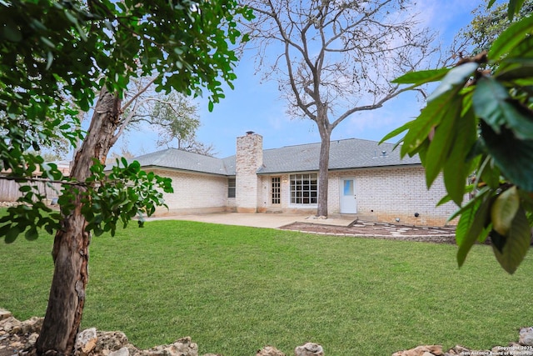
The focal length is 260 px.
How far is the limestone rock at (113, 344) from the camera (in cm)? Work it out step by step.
Edge pixels: (96, 343), (128, 343)
Real size ≈ 27.6 cm
Size in pixels = 128 - 96 = 32 px
Distance from the camera = focal length * real size / size in pixels = 260 * 27.6 / 32 = 224.2 cm
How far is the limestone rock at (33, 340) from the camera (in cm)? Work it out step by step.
Edge pixels: (34, 332), (28, 348)
Real size ≈ 14.3 cm
Size in pixels = sqrt((34 - 28)^2 + (348 - 332)^2) = 17 px
Distance from the camera = focal length * real size / size in pixels = 260 * 14.3 / 17 = 218.7 cm
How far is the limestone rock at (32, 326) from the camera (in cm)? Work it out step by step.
Edge pixels: (21, 324), (42, 324)
Real size ≈ 19.5 cm
Size in pixels = 42 - 21 = 21 px
Distance from the camera = focal length * real size / size in pixels = 260 * 19.5 / 21 = 241.4 cm
